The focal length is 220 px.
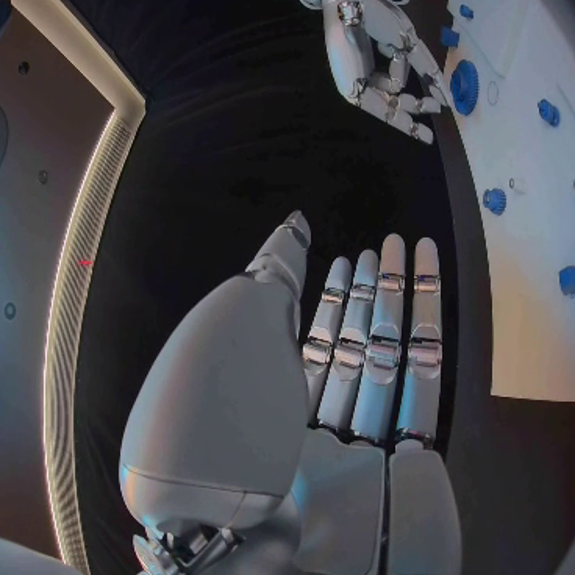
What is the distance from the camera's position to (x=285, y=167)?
0.720m

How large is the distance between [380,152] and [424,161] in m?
0.152

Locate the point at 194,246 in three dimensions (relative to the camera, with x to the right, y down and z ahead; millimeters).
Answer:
(-347, -128, 754)

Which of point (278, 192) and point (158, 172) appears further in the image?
point (158, 172)

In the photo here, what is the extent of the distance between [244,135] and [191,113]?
0.412 m

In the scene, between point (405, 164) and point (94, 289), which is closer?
point (405, 164)

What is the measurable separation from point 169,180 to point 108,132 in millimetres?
674

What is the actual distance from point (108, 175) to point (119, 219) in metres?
0.296

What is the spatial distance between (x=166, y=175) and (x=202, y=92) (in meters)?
0.438

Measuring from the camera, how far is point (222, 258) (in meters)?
0.714

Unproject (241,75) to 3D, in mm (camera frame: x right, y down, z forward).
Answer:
(-216, -864, 877)

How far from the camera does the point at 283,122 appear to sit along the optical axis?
2.495ft

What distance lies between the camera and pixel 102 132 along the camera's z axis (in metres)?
0.873

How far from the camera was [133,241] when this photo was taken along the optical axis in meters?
0.857

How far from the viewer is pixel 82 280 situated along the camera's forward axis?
841 mm

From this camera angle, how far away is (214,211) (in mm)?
758

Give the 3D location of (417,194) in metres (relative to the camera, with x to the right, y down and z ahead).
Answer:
(0.411, -0.236, 0.586)

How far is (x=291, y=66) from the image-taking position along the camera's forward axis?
0.814 metres

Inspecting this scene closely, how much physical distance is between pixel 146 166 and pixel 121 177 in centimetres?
25.4

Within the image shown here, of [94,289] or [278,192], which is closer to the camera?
[278,192]

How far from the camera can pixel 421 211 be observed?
22.49 inches
